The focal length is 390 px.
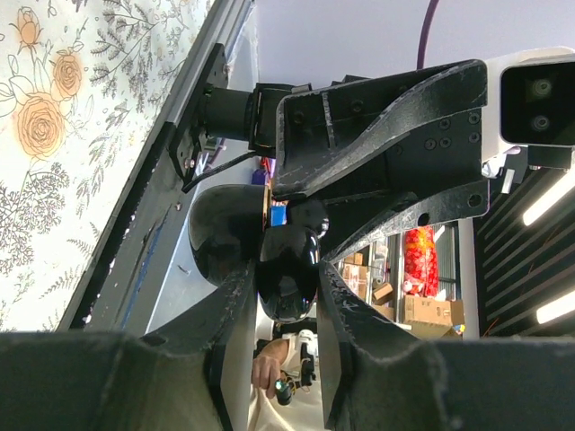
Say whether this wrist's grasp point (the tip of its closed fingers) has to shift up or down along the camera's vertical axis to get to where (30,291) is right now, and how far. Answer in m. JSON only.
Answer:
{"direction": "down", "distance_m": 0.029}

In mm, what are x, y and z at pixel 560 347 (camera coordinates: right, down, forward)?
(24, 12, 33)

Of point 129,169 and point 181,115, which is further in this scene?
point 181,115

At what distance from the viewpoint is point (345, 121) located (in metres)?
0.191

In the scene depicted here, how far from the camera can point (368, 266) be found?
4.161 metres

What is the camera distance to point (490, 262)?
168.67 inches

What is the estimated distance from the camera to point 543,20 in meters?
0.638

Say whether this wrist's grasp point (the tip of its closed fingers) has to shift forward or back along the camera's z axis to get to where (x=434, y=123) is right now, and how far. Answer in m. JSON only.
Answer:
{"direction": "forward", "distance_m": 0.055}

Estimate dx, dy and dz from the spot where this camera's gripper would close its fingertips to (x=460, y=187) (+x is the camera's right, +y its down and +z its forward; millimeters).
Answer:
(91, -35, 51)

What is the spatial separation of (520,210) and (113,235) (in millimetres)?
4324

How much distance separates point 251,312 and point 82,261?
23.8cm

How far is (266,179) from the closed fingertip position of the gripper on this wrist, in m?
0.821

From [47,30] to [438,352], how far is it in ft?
0.924

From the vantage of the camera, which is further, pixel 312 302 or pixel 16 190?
pixel 16 190

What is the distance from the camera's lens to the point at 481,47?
699 millimetres

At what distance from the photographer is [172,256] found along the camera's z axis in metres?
0.480

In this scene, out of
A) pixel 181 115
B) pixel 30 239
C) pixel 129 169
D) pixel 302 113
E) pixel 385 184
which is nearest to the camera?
pixel 302 113

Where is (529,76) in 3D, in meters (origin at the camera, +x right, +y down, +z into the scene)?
(0.124, -0.071, 0.196)

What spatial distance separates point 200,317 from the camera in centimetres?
8.8

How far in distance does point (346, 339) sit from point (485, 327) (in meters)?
4.680

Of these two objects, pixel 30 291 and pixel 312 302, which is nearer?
pixel 312 302

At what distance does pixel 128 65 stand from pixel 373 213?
25.7 cm

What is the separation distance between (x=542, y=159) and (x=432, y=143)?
2.51 inches

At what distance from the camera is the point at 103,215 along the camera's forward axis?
12.70 inches

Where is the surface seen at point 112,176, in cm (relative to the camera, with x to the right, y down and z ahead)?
(-14.8, -3.3, 32.8)

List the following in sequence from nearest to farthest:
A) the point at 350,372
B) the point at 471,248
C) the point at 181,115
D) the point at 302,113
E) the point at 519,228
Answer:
the point at 350,372 < the point at 302,113 < the point at 181,115 < the point at 519,228 < the point at 471,248

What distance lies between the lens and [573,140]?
0.192m
